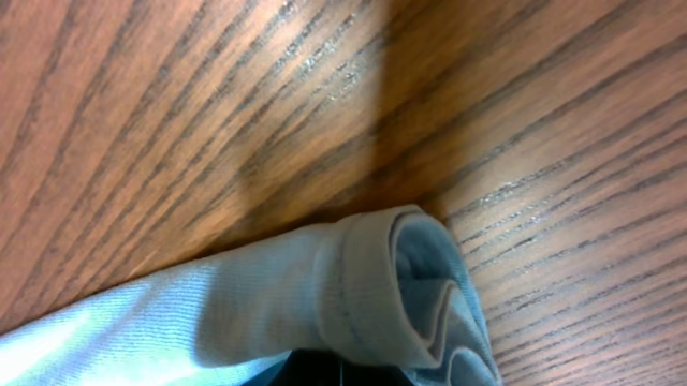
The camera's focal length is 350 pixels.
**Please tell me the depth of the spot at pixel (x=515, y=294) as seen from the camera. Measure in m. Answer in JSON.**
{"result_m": 0.089}

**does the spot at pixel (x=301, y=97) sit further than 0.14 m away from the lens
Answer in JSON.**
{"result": false}

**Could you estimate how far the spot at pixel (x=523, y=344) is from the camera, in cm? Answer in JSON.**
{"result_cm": 9.7}

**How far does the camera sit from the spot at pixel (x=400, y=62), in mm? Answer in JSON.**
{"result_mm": 66}

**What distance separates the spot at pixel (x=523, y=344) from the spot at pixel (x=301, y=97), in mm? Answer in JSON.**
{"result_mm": 90}

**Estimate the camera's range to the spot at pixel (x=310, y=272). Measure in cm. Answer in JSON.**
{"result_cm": 7.7}

